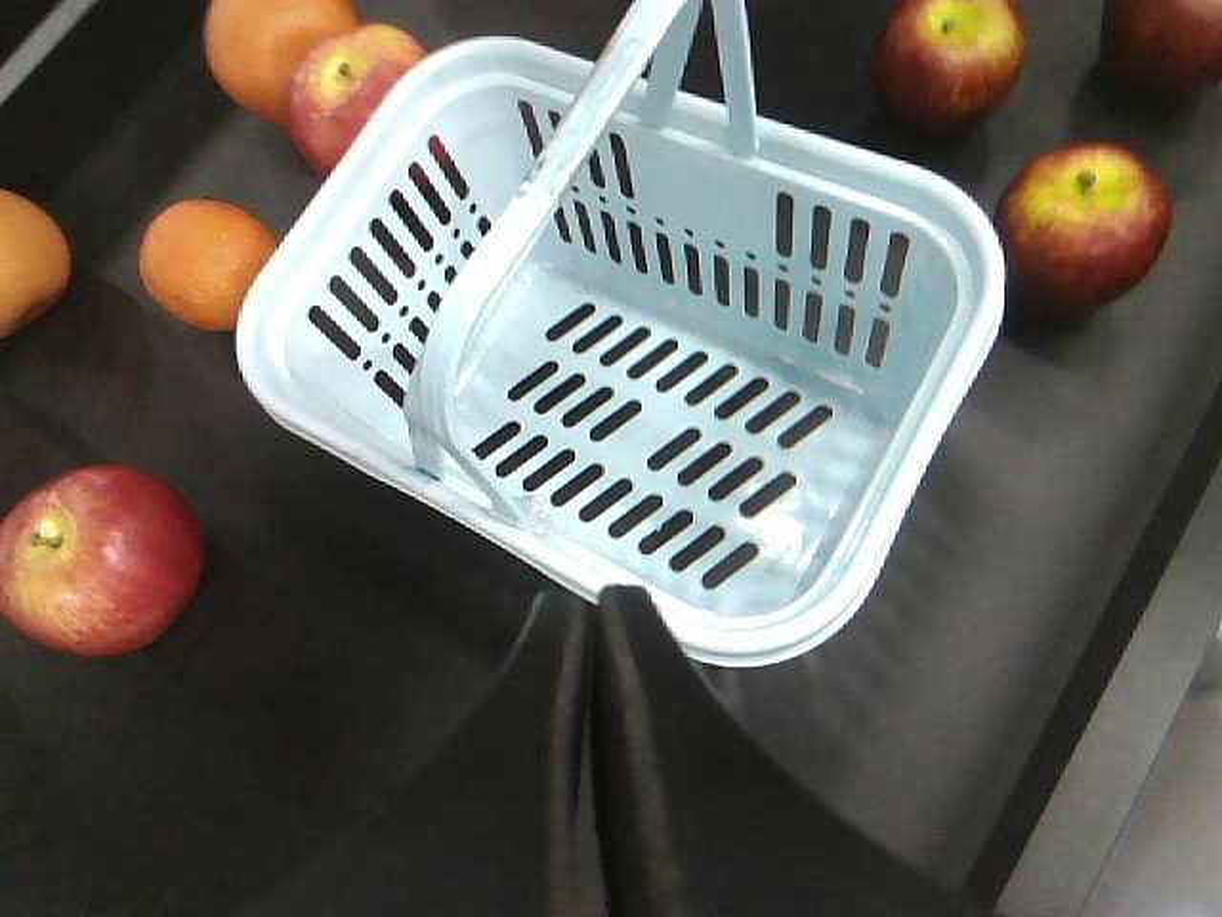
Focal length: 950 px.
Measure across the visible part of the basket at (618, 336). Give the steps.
Physical size ~ 18.8 cm
Endpoints: (500, 545), (753, 100)
Size in the image = sqrt((753 - 500)**2 + (545 - 100)**2) = 512 px
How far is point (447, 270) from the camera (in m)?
0.487
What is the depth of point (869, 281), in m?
0.400
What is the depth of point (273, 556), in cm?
51.5
